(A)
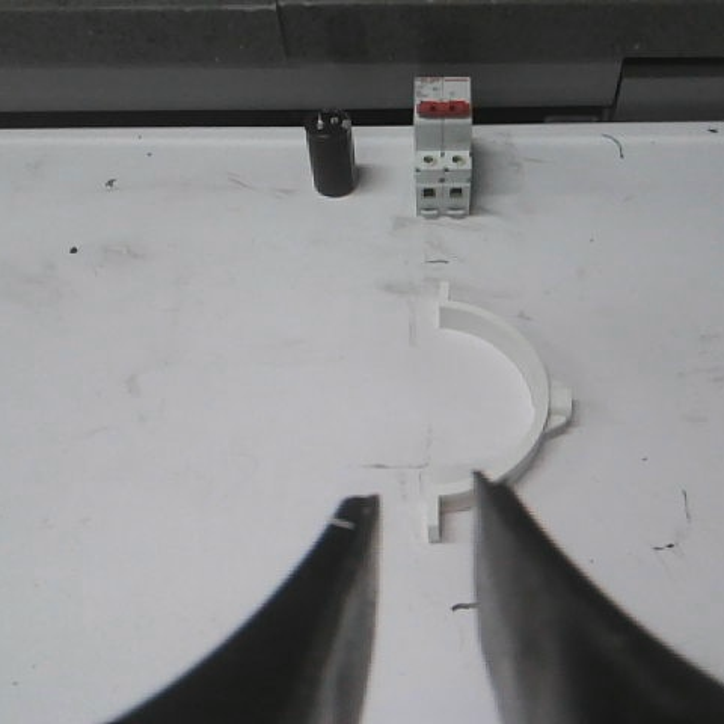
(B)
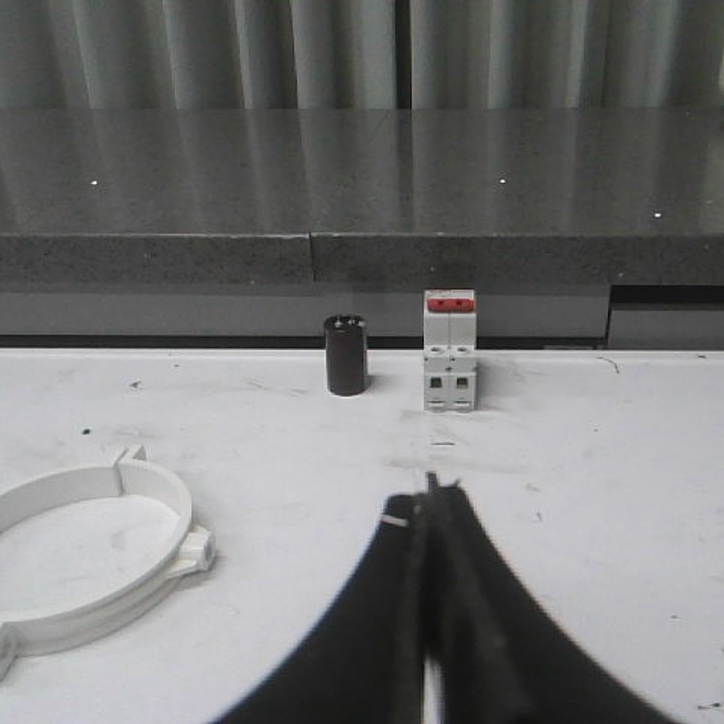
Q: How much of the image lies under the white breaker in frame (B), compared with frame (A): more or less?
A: Less
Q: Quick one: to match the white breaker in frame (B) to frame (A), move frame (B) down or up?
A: Up
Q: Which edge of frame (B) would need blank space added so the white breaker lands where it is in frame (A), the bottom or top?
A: Bottom
